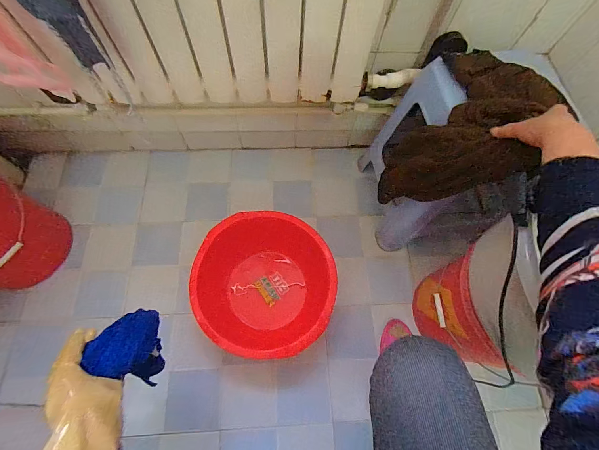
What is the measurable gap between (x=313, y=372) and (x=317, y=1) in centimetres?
88.7

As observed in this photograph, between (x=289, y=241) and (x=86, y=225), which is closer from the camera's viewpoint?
(x=289, y=241)

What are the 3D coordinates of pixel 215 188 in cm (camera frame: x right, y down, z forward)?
(-31.1, -13.5, 107.4)

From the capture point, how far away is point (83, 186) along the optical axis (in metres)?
1.073

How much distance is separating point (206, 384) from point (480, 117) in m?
0.930

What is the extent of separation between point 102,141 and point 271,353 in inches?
38.70

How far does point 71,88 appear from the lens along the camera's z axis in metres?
0.696

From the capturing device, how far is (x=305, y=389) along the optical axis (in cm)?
81.8

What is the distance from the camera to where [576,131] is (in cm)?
38.2

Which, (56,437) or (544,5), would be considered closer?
(56,437)

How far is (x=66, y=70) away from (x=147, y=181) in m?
0.418

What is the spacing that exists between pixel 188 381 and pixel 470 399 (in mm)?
720

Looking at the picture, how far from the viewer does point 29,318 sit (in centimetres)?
88.7

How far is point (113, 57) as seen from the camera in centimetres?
60.8

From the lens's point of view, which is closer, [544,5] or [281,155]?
[544,5]

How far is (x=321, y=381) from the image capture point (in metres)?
0.824

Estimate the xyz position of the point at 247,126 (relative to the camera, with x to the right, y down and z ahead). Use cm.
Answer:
(-19.3, -36.0, 106.6)

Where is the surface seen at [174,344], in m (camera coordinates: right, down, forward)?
(-0.363, 0.345, 0.843)

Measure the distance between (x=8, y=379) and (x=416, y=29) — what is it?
1.464 metres

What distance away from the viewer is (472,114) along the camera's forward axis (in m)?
0.557

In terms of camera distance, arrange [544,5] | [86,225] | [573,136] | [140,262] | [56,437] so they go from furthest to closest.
[86,225] → [140,262] → [544,5] → [573,136] → [56,437]

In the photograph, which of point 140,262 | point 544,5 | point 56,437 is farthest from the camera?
point 140,262

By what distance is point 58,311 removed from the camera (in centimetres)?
92.9
